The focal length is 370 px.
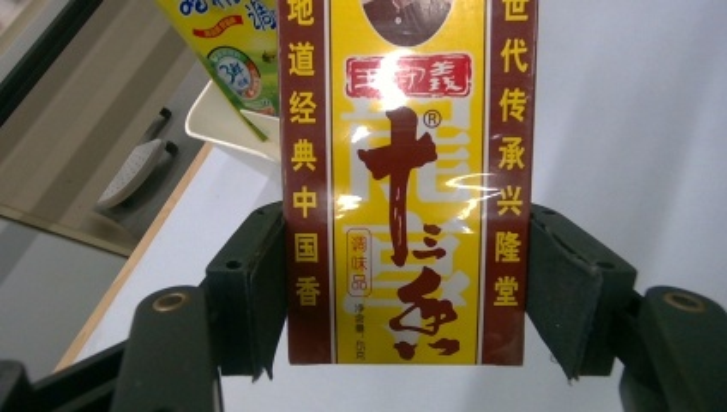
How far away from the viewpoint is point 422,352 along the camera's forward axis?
0.084m

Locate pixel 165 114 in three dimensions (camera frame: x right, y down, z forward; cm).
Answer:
(-107.3, -49.7, 200.0)

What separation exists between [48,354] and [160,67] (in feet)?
3.326

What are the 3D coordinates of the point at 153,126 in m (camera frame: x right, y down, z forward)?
(-1.105, -0.420, 1.942)

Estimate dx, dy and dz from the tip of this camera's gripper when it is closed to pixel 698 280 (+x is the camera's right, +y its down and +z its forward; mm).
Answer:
(145, 27, 57)

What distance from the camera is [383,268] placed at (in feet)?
0.268

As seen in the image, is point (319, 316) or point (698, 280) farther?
point (698, 280)

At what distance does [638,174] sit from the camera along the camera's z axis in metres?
0.202

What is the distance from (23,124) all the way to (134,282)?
1036 millimetres

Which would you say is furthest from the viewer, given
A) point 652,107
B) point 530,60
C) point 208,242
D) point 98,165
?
point 98,165

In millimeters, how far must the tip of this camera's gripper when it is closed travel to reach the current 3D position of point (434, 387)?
133

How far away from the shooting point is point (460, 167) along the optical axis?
0.078 metres

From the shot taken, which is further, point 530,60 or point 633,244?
point 633,244

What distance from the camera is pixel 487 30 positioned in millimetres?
74

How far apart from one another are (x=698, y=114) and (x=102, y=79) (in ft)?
4.730

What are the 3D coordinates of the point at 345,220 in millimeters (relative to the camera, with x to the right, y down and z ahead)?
(-4, 3, 81)

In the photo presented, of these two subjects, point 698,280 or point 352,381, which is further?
point 352,381

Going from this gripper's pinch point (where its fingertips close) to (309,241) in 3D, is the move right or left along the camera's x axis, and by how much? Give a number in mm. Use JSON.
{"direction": "left", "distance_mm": 22}

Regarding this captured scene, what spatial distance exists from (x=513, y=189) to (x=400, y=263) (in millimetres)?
29

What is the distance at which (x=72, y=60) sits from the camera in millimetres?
1103

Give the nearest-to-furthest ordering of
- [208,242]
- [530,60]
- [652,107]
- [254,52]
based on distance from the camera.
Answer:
1. [530,60]
2. [652,107]
3. [254,52]
4. [208,242]

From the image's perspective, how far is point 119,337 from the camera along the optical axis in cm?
36.3

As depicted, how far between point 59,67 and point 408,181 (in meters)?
1.412

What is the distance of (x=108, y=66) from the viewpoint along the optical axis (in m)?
1.171

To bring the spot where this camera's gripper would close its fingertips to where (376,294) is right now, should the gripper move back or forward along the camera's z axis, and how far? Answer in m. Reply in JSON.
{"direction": "back", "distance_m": 0.031}

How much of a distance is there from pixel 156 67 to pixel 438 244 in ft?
4.850

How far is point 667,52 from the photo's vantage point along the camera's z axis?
8.79 inches
